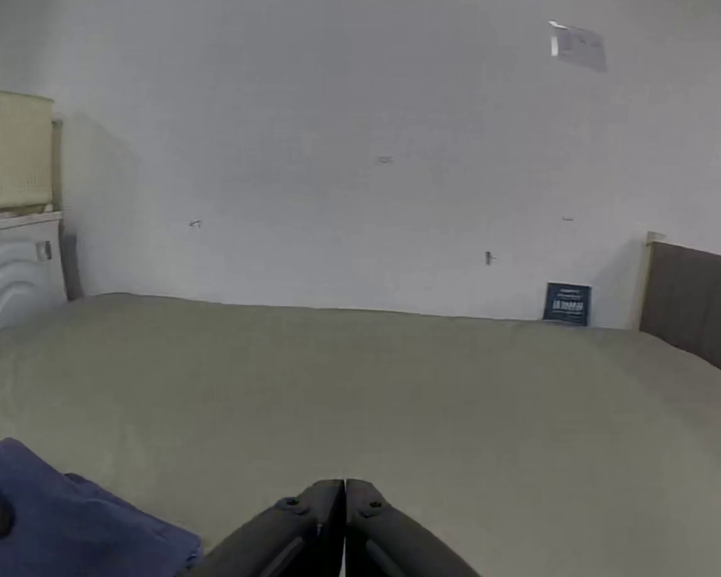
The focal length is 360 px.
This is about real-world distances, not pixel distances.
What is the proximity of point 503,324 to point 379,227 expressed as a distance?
469 millimetres

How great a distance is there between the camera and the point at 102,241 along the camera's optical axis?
115.6 centimetres

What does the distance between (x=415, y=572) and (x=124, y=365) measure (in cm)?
71.2

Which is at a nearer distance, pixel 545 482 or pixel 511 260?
pixel 545 482

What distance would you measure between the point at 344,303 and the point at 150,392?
2.339ft

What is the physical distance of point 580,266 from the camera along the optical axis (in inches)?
41.53

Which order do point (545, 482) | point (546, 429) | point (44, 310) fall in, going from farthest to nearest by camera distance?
point (44, 310), point (546, 429), point (545, 482)

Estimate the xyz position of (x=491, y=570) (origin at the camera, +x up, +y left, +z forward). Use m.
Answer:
(-0.246, -0.123, 0.236)

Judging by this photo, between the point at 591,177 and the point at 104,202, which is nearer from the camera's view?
the point at 591,177

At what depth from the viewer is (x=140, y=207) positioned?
1.12 m

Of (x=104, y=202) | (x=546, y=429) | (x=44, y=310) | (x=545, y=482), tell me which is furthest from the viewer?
(x=104, y=202)

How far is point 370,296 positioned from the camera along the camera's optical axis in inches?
44.39

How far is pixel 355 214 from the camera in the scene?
108.2cm

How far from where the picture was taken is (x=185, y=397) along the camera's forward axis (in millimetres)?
493

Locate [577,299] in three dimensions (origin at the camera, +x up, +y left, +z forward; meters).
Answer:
(-0.021, -0.739, 1.073)

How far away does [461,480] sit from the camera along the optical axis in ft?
1.17

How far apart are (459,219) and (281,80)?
713 mm

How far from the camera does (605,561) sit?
0.22 m

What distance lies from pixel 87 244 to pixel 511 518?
159.2 cm

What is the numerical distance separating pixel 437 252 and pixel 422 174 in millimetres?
244

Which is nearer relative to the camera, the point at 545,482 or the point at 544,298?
the point at 545,482

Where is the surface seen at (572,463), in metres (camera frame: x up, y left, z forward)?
(-0.218, -0.280, 0.372)

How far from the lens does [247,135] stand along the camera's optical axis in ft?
3.44
